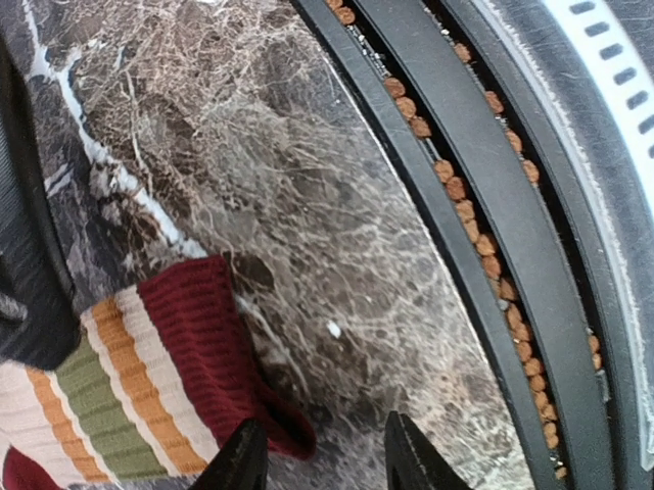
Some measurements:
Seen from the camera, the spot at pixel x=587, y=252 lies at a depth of 4 in.
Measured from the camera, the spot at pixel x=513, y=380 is 4 in away.
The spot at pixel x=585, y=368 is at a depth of 4 in.
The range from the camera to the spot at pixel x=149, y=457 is 5 in.
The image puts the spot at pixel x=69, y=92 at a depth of 5 in.
